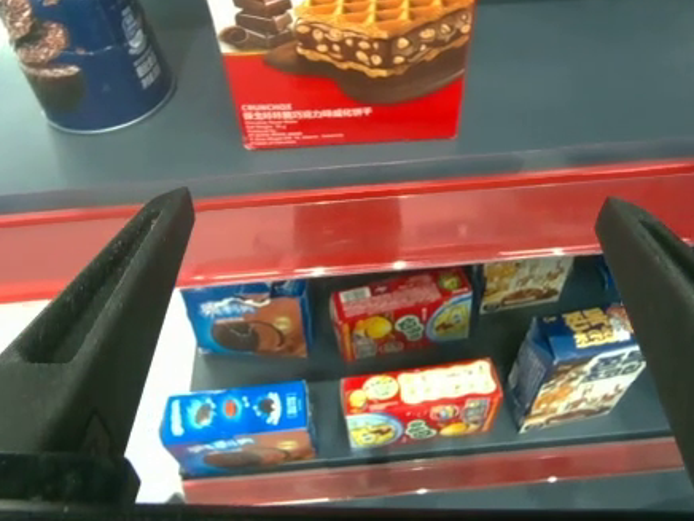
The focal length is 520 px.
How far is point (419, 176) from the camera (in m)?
0.221
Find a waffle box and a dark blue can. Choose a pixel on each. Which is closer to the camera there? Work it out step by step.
Waffle box: pixel (349, 35), depth ≈ 19.3 cm
Dark blue can: pixel (81, 35), depth ≈ 21.6 cm
Depths: 19.3 < 21.6
Closer: waffle box
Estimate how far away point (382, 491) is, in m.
0.541
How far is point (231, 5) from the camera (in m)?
0.183
